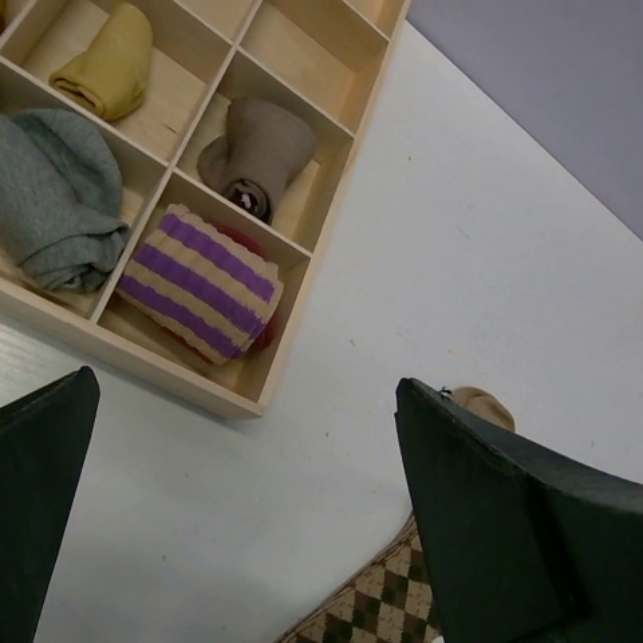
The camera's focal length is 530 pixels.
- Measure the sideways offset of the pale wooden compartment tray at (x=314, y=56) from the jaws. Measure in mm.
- About 42 mm right.
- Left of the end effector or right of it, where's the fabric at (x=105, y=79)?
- Pretty sure it's left.
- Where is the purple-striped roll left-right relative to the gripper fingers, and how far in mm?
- Close to 37 mm left.
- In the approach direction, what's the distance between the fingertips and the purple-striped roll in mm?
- 126 mm or so.
